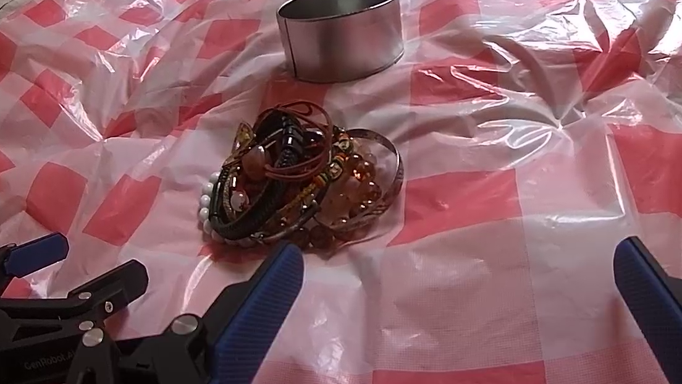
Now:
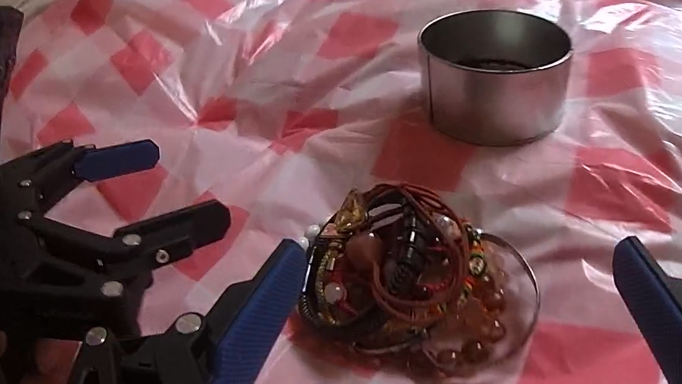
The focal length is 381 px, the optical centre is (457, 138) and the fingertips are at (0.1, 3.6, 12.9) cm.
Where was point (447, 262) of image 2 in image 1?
[322, 149]
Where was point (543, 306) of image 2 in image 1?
[408, 168]
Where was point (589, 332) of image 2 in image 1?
[448, 177]
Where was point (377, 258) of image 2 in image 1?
[267, 163]
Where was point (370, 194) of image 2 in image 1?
[256, 123]
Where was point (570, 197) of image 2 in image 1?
[413, 93]
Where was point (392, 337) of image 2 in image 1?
[289, 215]
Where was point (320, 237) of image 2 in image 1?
[222, 168]
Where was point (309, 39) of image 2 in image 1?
[189, 48]
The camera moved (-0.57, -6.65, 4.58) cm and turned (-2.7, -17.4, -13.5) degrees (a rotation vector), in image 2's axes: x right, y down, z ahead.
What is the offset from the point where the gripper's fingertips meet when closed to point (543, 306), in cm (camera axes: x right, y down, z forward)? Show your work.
In image 1: (408, 168)
Lens distortion: too large to triangulate
Depth: about 15.3 cm
Right of the camera: about 3.8 cm
Down from the camera: about 7.4 cm
Offset = (right, down, depth) - fingertips = (3.8, 7.4, 15.3) - (0.1, 3.6, 12.9) = (3.7, 3.8, 2.4) cm
Between the fingers? no
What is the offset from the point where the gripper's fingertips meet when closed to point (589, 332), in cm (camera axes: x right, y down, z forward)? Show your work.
In image 1: (448, 177)
Lens distortion: too large to triangulate
Depth: about 14.0 cm
Right of the camera: about 5.6 cm
Down from the camera: about 8.3 cm
Offset = (right, down, depth) - fingertips = (5.6, 8.3, 14.0) - (0.1, 3.6, 12.9) = (5.5, 4.7, 1.1) cm
Between the fingers? no
